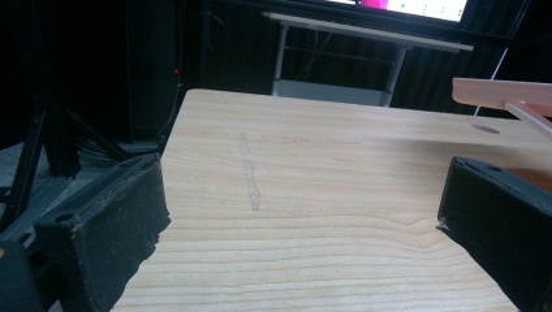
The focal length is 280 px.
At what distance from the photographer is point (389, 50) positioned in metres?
1.392

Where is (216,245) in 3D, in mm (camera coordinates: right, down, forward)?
(-40, 60, 191)

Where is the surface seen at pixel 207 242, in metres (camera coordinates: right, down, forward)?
(-0.047, 0.059, 0.191)

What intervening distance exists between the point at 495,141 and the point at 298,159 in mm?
371

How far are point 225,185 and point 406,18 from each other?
119.5 centimetres

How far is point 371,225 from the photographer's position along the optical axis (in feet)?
0.756

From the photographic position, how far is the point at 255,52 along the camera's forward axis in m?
1.332

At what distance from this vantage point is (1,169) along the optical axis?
1.027 metres

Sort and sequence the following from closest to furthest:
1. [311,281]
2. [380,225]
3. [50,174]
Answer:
[311,281], [380,225], [50,174]

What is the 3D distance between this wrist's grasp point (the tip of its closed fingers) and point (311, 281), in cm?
9.4

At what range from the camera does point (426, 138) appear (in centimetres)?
43.6

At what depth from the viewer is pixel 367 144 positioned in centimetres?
38.1

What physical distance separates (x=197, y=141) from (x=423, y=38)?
3.782 ft

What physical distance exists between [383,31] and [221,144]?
1.004 metres

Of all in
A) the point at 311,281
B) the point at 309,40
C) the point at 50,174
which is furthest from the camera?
the point at 309,40

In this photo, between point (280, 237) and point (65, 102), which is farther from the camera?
point (65, 102)

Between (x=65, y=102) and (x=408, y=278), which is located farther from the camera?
(x=65, y=102)

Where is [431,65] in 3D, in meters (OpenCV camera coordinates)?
(0.821, -0.480, 1.484)

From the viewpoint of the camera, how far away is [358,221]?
0.765 feet

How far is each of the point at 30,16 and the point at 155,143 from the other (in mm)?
642

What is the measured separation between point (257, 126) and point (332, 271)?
238 millimetres

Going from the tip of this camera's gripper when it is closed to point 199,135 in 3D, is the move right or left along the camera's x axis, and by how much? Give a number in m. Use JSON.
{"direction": "left", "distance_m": 0.100}

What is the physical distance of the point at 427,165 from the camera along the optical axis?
1.139 feet

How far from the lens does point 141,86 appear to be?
118.1cm

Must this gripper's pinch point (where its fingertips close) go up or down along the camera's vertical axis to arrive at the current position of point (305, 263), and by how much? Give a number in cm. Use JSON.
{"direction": "down", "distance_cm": 6.3}

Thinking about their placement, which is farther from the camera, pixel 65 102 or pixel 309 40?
pixel 309 40

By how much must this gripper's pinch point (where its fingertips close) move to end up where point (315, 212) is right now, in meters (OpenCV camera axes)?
(0.024, 0.040, 0.124)
